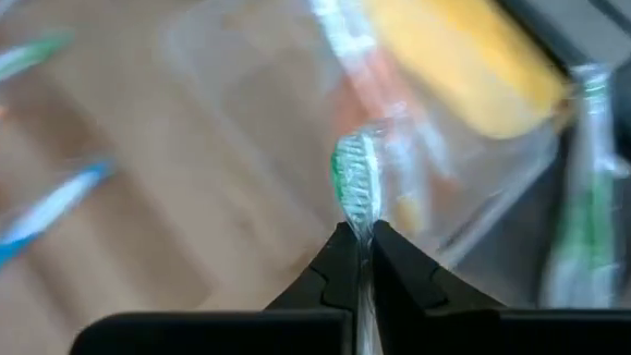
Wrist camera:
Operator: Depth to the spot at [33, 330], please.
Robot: The camera is separated from the spot at [33, 330] by 22.7 centimetres.
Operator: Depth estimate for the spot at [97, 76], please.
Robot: The camera is separated from the spot at [97, 76] by 27.1 centimetres.
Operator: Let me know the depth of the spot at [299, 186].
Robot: The range from the camera to the spot at [299, 186] is 25.8 centimetres.
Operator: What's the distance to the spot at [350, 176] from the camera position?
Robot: The z-distance from the camera to the spot at [350, 176] is 11.3 centimetres.
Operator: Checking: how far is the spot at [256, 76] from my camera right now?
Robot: In this image, the depth of the spot at [256, 76] is roughly 27.8 centimetres.
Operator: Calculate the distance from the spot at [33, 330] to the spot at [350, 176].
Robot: In the real scene, the spot at [33, 330] and the spot at [350, 176] are separated by 23.9 centimetres, point to point.
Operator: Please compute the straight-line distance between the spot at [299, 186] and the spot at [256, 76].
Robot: The straight-line distance between the spot at [299, 186] and the spot at [256, 76] is 9.5 centimetres.
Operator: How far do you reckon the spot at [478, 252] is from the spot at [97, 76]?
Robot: The distance from the spot at [478, 252] to the spot at [97, 76] is 31.4 centimetres.
